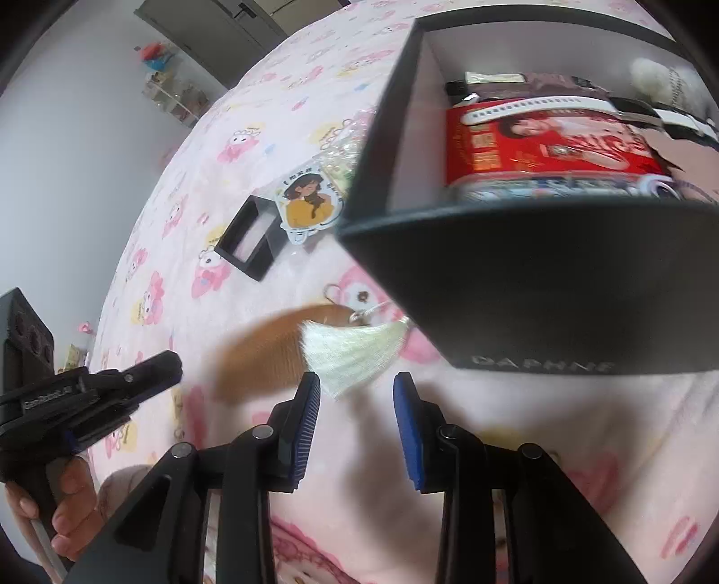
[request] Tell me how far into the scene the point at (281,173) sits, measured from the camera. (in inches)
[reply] Somewhere near 11.1 in.
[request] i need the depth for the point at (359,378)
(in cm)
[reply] Its depth is about 15.2 cm.
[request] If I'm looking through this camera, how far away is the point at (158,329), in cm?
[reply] Depth: 30.9 cm.
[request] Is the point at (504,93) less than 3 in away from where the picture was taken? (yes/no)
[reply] no
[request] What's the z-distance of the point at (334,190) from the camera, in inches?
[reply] Its depth is about 8.7 in.
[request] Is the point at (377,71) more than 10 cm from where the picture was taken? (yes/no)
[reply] yes
